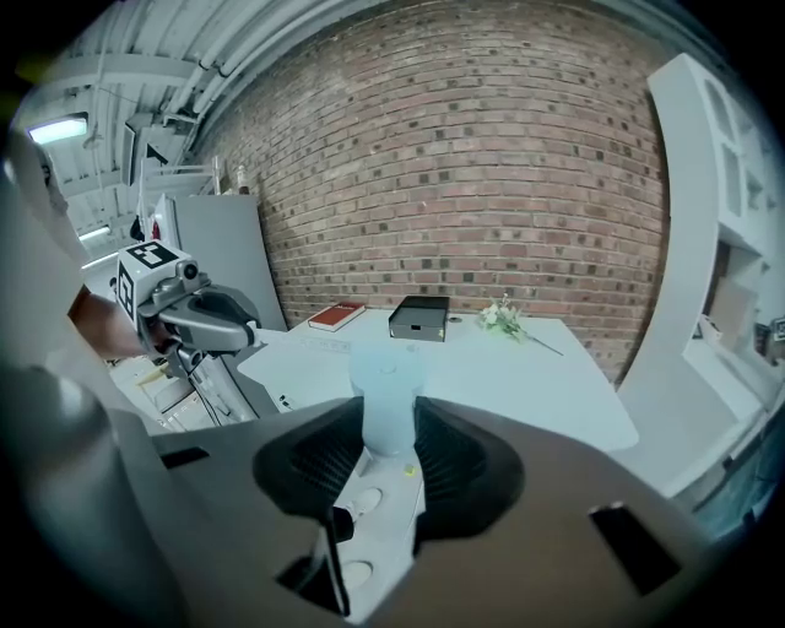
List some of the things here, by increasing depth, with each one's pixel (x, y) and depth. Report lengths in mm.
1. black box: [416, 318]; 683 mm
2. red book: [336, 317]; 839 mm

